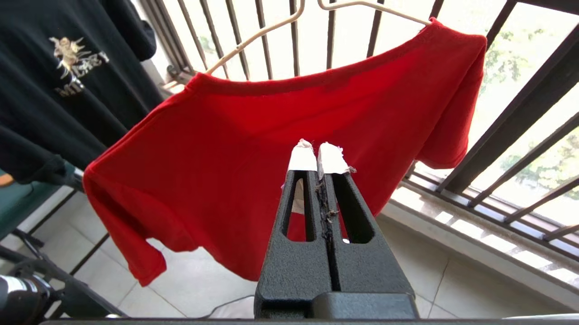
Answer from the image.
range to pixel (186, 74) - 162 centimetres
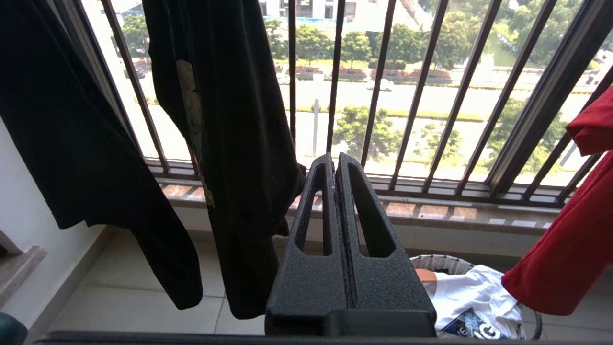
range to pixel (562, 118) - 99 centimetres
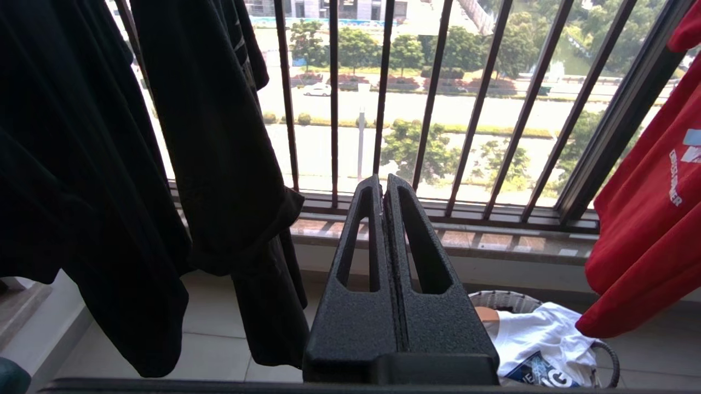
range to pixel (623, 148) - 98 centimetres
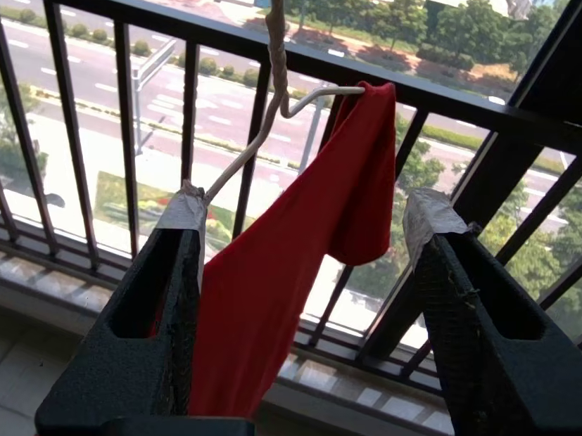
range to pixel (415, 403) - 117 centimetres
